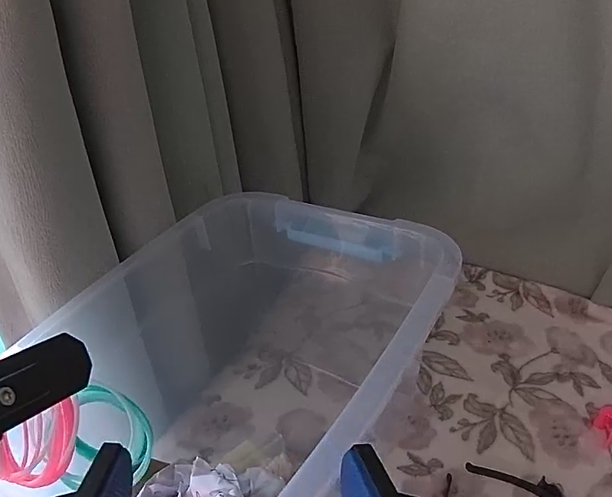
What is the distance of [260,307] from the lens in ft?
1.411

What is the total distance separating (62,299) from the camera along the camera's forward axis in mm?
286

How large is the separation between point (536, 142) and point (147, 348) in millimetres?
396

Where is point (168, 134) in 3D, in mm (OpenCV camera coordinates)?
(-118, -104, 399)

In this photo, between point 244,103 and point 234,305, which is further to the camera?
point 244,103

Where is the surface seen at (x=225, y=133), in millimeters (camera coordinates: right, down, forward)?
(-82, -123, 484)

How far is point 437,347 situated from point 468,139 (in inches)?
8.18

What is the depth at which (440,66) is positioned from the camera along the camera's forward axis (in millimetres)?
413

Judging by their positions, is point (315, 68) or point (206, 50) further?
point (315, 68)

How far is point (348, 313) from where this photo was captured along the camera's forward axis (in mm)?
386

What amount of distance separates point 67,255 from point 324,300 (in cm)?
21.0

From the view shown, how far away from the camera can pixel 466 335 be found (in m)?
0.455

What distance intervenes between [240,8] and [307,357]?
0.355m

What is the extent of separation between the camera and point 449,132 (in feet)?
1.499

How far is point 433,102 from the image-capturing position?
0.445 meters

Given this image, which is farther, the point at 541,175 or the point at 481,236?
the point at 481,236

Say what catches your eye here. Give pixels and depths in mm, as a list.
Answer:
- floral cloth (515, 371): 408 mm

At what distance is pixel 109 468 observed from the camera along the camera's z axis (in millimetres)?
96
